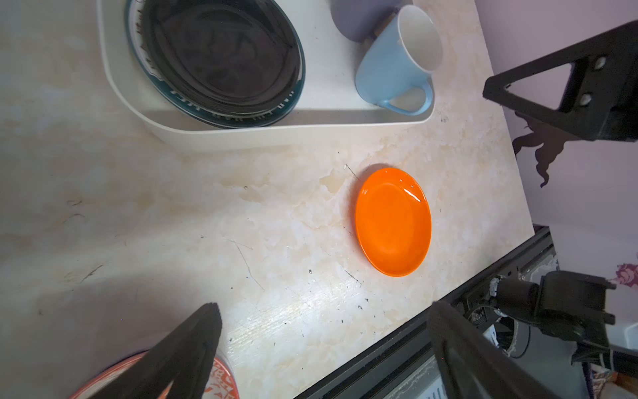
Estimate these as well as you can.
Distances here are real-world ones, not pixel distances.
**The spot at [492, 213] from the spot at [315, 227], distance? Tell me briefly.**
roughly 42.9 cm

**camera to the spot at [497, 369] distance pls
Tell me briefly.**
6.1 cm, roughly.

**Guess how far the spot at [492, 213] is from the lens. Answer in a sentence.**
The depth is 48.8 cm.

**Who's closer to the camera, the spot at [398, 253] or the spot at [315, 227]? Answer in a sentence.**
Pretty sure it's the spot at [315, 227].

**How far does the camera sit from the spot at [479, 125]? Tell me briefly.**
Somewhere near 51.6 cm.

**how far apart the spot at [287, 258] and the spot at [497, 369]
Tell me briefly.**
approx 22.9 cm

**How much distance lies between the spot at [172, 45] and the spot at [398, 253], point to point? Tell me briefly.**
roughly 37.0 cm

